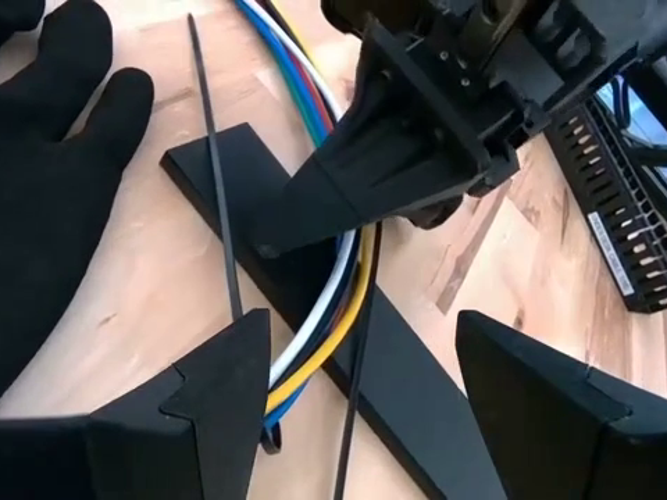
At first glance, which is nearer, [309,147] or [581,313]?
[309,147]

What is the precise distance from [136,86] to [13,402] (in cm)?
12.9

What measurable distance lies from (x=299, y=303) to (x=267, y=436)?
5.5 centimetres

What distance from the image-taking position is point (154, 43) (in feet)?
0.717

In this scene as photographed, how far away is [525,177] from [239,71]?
28.2cm

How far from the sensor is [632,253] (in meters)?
0.419

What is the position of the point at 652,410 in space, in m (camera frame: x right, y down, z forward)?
(0.044, 0.022, 0.061)

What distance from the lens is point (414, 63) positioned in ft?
0.472

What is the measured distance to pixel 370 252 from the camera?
21.3 cm

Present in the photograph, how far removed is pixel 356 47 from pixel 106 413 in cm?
32.7

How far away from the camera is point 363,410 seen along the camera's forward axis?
0.623 feet

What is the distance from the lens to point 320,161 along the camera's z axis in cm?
15.4

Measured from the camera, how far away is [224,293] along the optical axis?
178 millimetres

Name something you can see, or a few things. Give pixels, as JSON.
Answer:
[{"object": "cables", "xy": [324, 313]}]

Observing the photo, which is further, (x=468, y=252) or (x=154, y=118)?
(x=468, y=252)

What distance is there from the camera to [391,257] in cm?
24.9

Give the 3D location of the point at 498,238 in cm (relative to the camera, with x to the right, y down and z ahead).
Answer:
(12.0, -0.9, 33.0)

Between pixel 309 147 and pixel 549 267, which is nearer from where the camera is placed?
pixel 309 147
